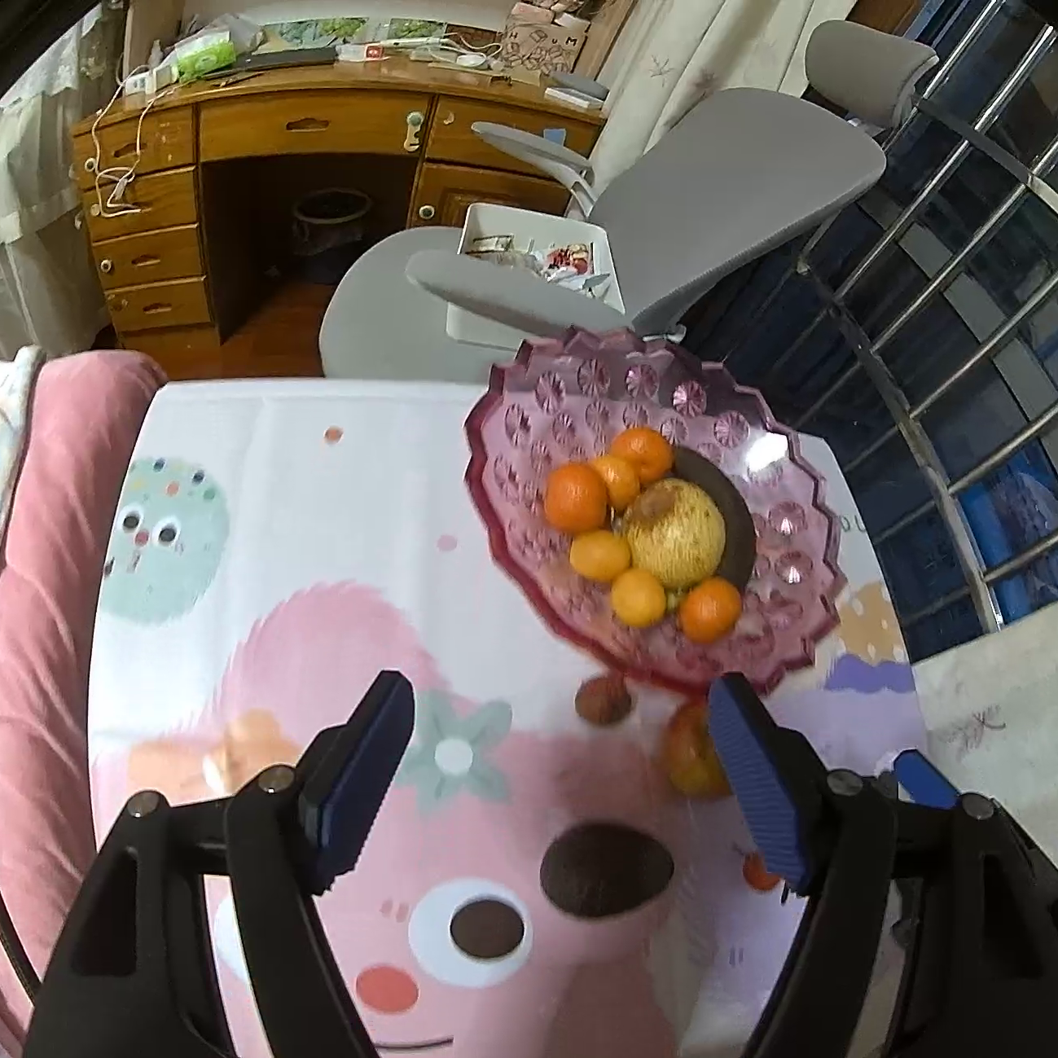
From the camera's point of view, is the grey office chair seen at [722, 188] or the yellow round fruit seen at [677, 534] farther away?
The grey office chair.
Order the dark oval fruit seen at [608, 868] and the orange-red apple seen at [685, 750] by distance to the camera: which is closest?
The dark oval fruit.
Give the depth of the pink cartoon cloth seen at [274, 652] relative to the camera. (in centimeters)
24.4 centimeters.
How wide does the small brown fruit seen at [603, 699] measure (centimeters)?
3.3 centimeters.
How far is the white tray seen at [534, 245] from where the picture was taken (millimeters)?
771 millimeters.
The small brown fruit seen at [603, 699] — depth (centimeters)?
26.7 centimeters.
